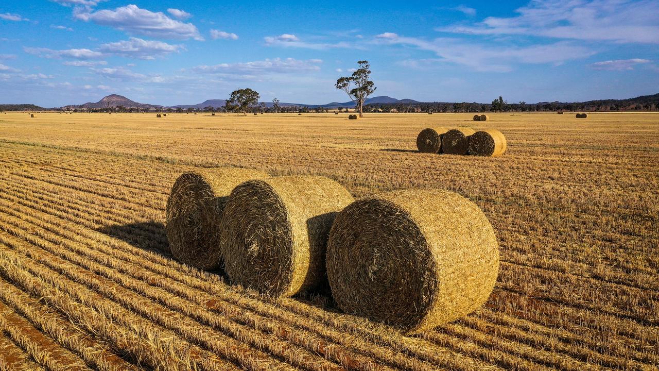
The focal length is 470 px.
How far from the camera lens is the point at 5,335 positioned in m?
5.30

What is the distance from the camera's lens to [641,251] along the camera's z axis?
803cm

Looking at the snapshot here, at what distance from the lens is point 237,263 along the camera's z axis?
269 inches

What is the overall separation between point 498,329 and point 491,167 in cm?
1360

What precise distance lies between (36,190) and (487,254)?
1308 cm

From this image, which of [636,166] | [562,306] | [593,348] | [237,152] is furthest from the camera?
[237,152]

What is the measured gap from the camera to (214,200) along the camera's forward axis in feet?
24.9

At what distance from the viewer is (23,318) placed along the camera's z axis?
18.6 ft

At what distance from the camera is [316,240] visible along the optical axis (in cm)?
638

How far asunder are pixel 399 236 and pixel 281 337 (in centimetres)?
173

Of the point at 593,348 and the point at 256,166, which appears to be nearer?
the point at 593,348

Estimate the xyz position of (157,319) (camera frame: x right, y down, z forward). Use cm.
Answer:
(-204, 159, 555)

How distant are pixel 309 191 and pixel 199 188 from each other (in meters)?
2.24

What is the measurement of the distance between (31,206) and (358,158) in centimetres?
1279

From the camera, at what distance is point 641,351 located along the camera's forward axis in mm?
4844

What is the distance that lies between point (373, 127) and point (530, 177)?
35414 mm

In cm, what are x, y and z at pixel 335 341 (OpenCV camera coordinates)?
(6, 169, 507)

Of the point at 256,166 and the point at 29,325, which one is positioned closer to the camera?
the point at 29,325

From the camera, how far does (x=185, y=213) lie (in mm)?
7969

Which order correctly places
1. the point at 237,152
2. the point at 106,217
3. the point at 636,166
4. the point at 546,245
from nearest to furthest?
1. the point at 546,245
2. the point at 106,217
3. the point at 636,166
4. the point at 237,152

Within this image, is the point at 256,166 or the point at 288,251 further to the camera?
the point at 256,166

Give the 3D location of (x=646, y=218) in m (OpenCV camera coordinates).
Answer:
(6.91, 0.72, 10.20)

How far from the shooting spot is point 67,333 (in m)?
5.31
